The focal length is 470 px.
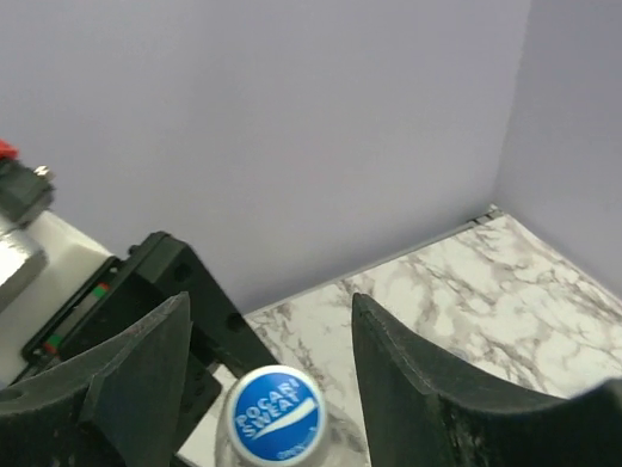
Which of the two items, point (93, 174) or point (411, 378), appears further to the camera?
point (93, 174)

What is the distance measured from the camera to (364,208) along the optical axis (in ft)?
2.684

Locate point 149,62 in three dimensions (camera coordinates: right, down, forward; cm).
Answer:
(-18.3, -19.4, 52.5)

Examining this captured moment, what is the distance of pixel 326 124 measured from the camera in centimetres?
68.1

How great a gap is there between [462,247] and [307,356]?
0.357 meters

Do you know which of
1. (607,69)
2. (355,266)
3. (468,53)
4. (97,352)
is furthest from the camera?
(355,266)

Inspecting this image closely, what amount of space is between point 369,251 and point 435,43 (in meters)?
0.376

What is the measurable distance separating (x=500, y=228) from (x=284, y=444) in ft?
2.816

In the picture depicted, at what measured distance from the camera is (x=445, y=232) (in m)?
0.944

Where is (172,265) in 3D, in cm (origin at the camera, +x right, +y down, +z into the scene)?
(-5.2, 1.2, 17.2)

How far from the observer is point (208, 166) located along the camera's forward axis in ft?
2.092

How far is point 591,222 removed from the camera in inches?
30.12

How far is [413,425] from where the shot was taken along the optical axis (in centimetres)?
7.3

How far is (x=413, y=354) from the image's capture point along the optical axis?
0.093m

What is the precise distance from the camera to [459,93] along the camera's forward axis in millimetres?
758

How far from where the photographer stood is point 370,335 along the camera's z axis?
0.110 meters

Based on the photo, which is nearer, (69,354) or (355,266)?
(69,354)

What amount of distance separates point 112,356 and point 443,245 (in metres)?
0.840

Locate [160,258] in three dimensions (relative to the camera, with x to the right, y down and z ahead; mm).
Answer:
(-56, 9, 173)

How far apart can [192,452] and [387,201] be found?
50.7 cm

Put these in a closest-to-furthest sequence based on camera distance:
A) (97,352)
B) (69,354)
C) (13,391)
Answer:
1. (13,391)
2. (97,352)
3. (69,354)

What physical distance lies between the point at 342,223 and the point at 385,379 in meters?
0.723

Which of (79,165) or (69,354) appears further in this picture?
(79,165)
